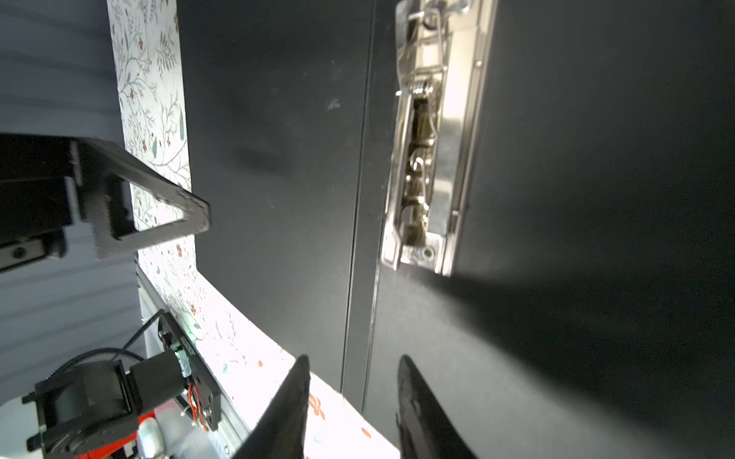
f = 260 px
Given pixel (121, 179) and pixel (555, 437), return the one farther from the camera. Pixel (121, 179).
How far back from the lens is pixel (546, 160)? 8.5 cm.
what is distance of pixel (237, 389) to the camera 28.8 cm.
